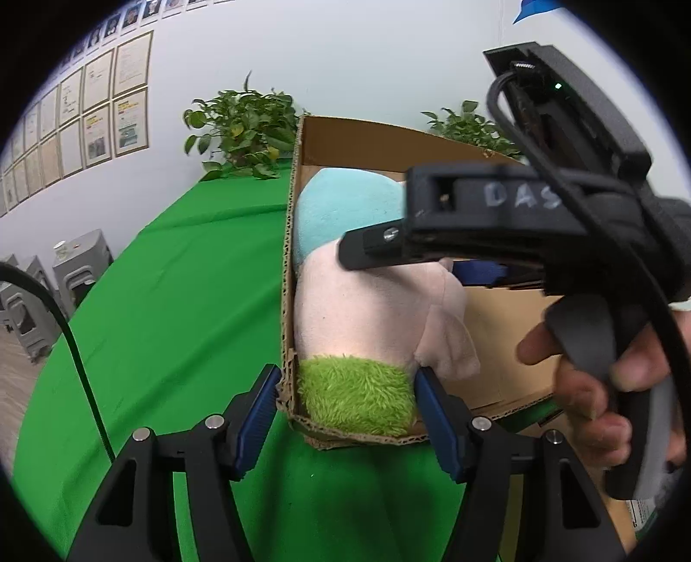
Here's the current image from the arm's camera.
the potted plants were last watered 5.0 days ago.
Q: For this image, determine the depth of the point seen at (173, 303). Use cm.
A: 25.2 cm
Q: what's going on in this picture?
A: a gripper is reaching toward a plush toy in a cardboard box on a green-covered table, while a hand holds another black device nearby, with leafy plants and framed papers in the background.
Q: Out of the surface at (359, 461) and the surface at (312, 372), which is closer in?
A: the surface at (312, 372)
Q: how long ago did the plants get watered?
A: 5.0 days ago
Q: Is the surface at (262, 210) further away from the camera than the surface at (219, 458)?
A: yes
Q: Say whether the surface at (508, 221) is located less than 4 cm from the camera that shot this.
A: no
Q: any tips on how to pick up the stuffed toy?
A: squeeze it gently around its soft body and lift it clear of the cardboard edges.
